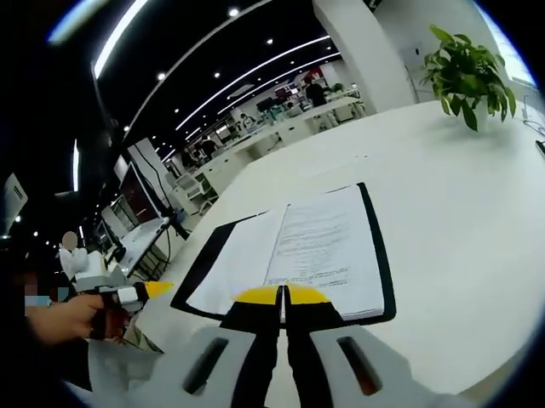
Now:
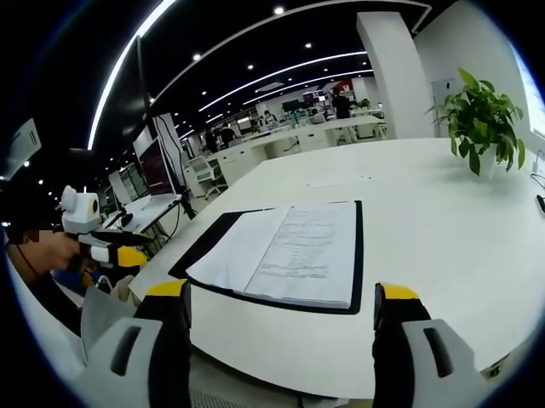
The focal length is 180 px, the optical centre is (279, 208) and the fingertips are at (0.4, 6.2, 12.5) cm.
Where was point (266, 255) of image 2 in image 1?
[271, 267]
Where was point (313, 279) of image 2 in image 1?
[333, 287]
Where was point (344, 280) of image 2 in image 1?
[369, 282]
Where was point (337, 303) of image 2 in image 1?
[368, 312]
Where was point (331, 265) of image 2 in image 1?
[350, 266]
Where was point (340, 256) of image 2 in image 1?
[357, 252]
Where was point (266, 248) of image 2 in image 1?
[269, 259]
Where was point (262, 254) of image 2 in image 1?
[266, 267]
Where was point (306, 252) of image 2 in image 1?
[316, 255]
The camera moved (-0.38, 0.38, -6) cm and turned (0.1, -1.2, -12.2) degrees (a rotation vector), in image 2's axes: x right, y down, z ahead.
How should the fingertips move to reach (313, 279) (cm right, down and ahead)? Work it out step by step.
Same point in image 1: (333, 287)
Lens distortion: too large to triangulate
Depth ≈ 27.6 cm
Right of the camera ≈ 5.6 cm
Down from the camera ≈ 11.6 cm
From the fingertips = (right, down, depth) - fingertips = (5.6, 11.6, 27.6) - (0.4, 6.2, 12.5) = (5.2, 5.4, 15.1) cm
Between the fingers? no
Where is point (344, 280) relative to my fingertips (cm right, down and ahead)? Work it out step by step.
Same point in image 1: (369, 282)
Lens distortion: too large to triangulate
Depth ≈ 25.2 cm
Right of the camera ≈ 10.1 cm
Down from the camera ≈ 11.3 cm
From the fingertips = (right, down, depth) - fingertips = (10.1, 11.3, 25.2) - (0.4, 6.2, 12.5) = (9.7, 5.1, 12.7) cm
Between the fingers? no
